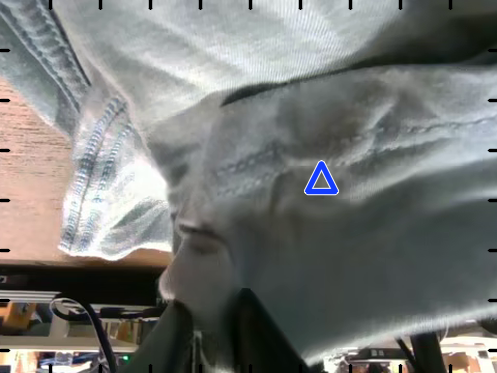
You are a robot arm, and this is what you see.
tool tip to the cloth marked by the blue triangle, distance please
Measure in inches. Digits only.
2.3

